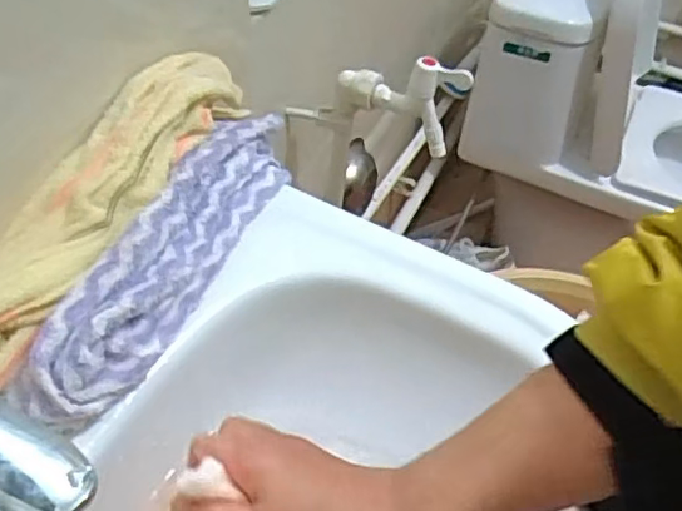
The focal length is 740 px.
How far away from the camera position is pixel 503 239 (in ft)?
5.829

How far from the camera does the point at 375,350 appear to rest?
1.758 ft

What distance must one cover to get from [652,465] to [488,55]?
2.975 feet

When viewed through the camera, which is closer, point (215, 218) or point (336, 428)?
point (215, 218)

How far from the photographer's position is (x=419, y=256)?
53.1 cm

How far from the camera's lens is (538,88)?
1.180m

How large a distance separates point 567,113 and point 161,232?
0.905 metres

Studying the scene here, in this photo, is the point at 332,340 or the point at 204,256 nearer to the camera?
the point at 204,256

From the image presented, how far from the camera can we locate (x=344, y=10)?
133.0 centimetres

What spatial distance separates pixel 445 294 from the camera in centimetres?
52.0

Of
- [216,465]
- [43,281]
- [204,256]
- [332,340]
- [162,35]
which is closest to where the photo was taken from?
[216,465]

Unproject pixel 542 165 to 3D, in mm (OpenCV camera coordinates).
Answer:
(344, -153, 1275)

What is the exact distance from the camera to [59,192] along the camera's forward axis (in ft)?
1.562

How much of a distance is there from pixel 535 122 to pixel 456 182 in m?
0.453

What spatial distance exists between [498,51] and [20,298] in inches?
36.27

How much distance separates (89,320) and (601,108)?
3.399 feet

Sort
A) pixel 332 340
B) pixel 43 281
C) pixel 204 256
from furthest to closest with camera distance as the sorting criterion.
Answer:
pixel 332 340 → pixel 204 256 → pixel 43 281

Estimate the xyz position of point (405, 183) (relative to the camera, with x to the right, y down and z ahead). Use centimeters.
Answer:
(11.7, -13.0, 134.5)

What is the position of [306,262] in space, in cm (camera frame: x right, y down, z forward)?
(-2.4, 0.5, 51.7)

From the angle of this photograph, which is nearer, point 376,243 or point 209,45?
point 376,243

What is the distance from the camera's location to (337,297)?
522 mm

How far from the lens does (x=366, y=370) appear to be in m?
0.540

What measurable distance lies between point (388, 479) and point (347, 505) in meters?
0.024
